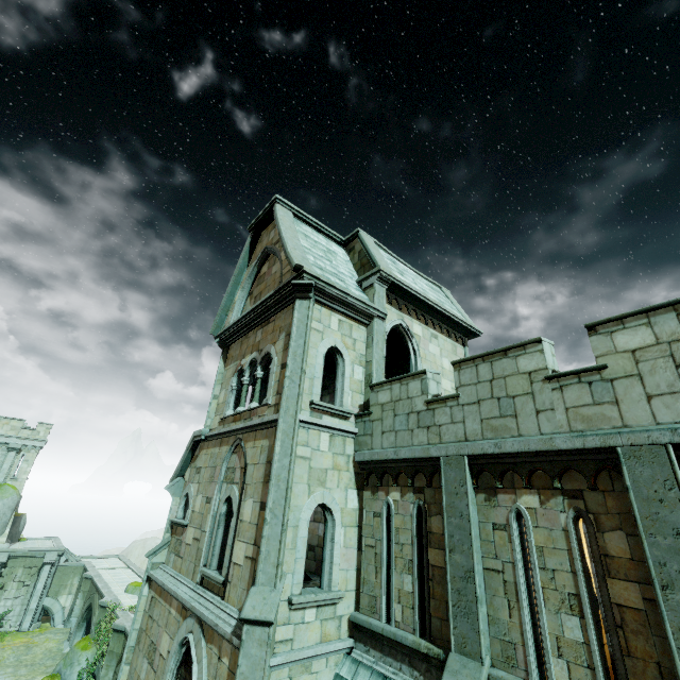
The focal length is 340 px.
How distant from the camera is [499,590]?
6082 millimetres

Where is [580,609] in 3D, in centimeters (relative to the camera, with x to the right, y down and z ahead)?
(367, 411, 519)

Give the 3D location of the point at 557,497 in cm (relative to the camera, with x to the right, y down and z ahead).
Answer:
(375, 273, 588)

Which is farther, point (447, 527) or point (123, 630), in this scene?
point (123, 630)

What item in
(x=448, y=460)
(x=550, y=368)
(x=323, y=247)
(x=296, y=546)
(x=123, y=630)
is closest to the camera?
(x=550, y=368)

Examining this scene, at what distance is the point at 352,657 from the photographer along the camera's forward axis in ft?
25.5

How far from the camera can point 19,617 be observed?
29.4m

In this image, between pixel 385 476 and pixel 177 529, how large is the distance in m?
8.14

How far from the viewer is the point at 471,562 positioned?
6359mm

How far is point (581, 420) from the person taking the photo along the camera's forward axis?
5789 mm

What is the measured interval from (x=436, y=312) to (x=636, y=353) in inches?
352

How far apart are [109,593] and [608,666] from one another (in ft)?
102

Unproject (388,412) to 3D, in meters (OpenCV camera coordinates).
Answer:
(1.31, 1.98, 9.23)

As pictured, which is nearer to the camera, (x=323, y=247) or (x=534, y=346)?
(x=534, y=346)

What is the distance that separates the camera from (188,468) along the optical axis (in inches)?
518

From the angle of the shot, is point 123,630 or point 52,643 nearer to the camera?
point 123,630

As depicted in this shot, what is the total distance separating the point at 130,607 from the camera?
21484 millimetres

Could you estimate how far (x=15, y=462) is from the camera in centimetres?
3238

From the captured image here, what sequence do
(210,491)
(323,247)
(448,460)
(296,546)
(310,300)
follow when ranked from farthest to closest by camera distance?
(323,247) > (210,491) > (310,300) > (296,546) > (448,460)

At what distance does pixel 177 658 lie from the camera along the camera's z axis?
8570 mm

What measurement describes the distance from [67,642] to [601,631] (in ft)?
131

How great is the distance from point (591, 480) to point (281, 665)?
6.94m

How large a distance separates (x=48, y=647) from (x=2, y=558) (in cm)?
851
